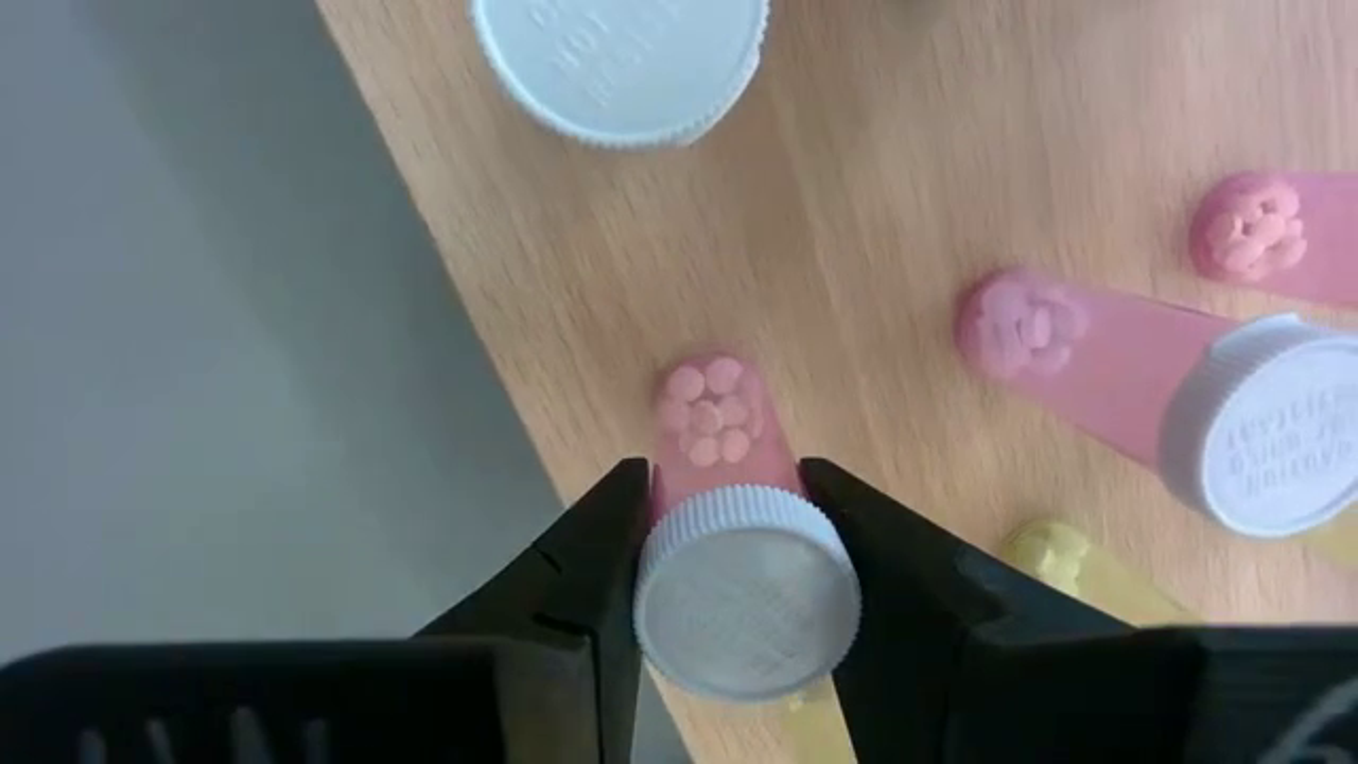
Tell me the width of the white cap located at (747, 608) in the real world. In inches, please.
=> Approx. 1.0 in.
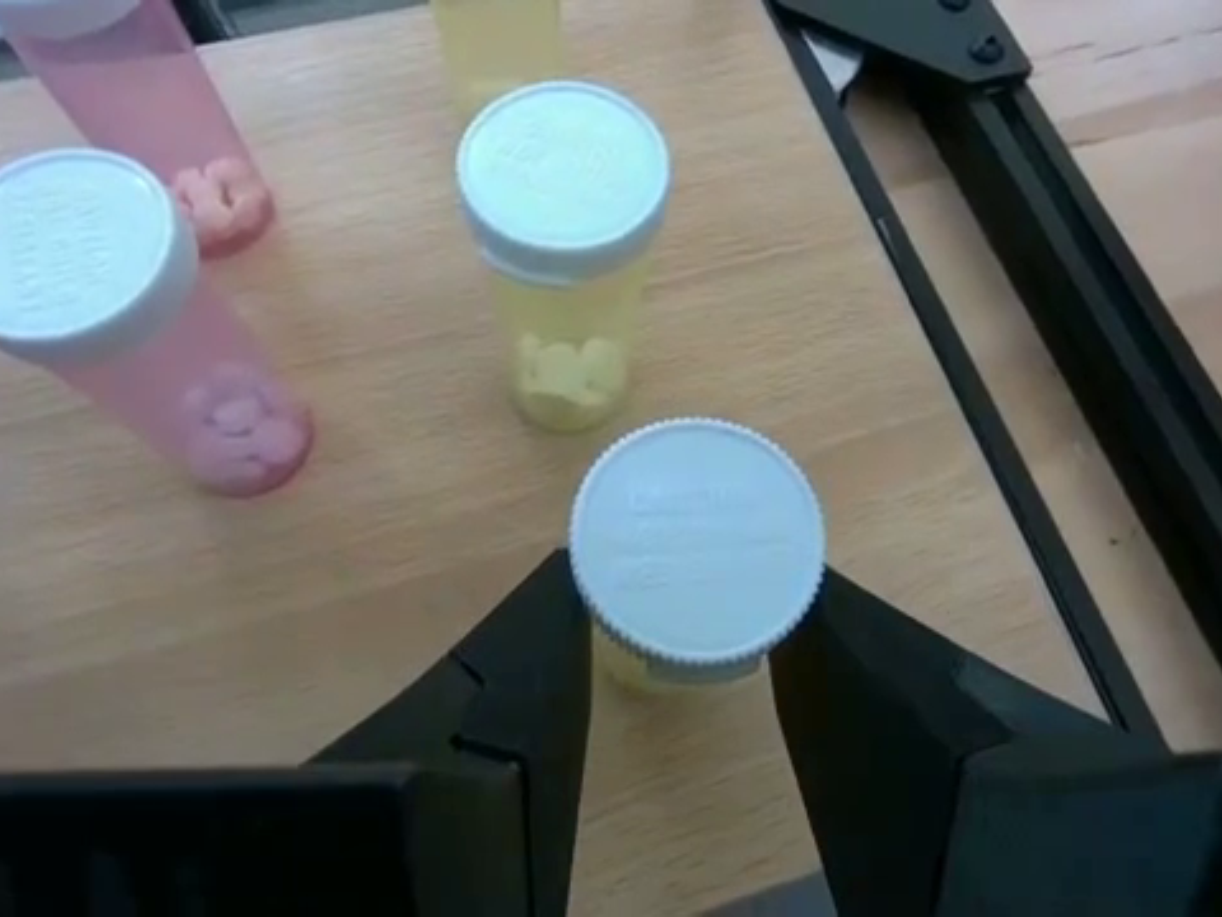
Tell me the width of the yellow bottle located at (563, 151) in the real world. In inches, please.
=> Approx. 0.8 in.
